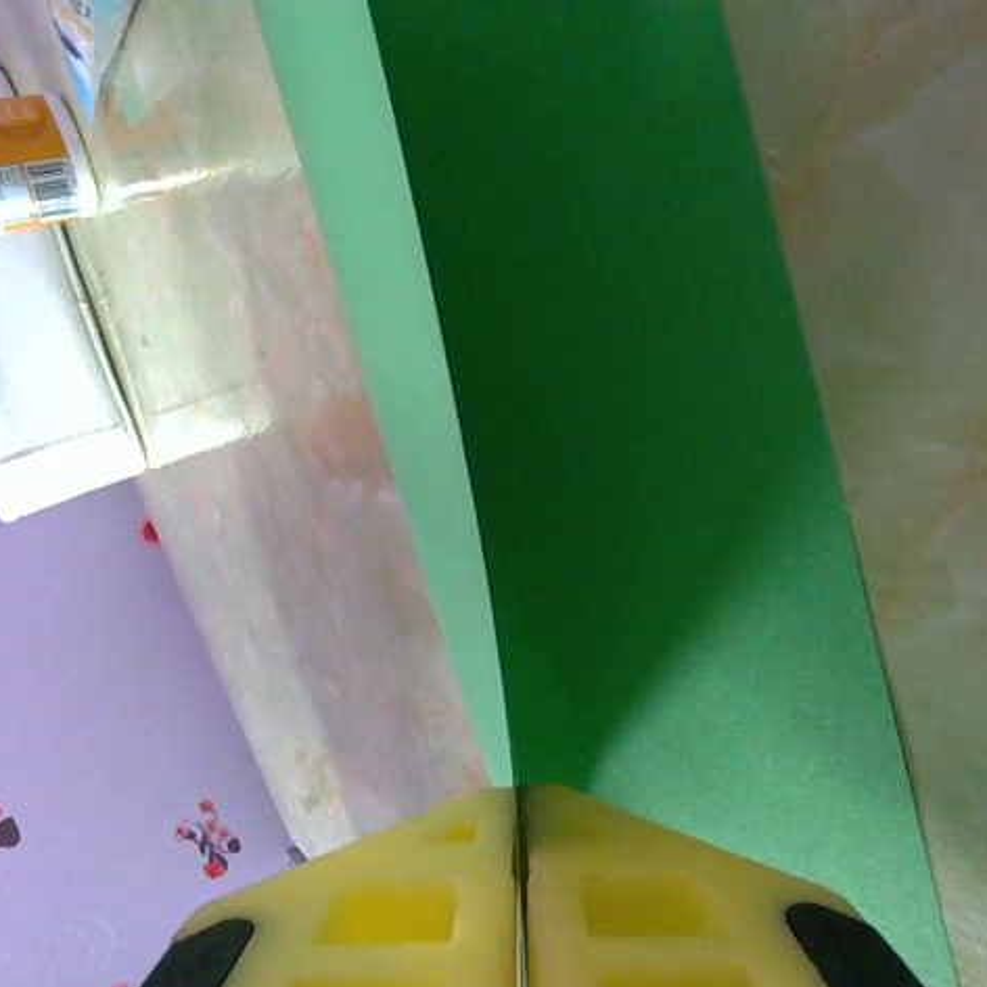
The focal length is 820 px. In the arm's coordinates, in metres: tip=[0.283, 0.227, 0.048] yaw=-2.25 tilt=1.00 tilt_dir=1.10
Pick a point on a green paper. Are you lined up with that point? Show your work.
Green paper: at (693, 668)
Where the gripper would land, going straight down: (709, 705)
Offset right in the image ≈ -0.003 m
Offset up in the image ≈ 0.004 m
Image right, in the arm's axes = (cos(yaw), sin(yaw)) = (cos(-2.25), sin(-2.25)) = (-0.628, -0.778)
Image up, in the arm's axes = (-sin(yaw), cos(yaw)) = (0.778, -0.628)
Move = offset right × image right + offset up × image up = -0.003 × (-0.628, -0.778) + 0.004 × (0.778, -0.628) = (0.005, 0.000) m
Goal = tip + move = (0.283, 0.227) + (0.005, 0.000) = (0.288, 0.227) m
Distance to move = √(0.005² + 0.000²) = 0.005 m
Lined up (within 0.02 m)? 0.005 < 0.02, so yes
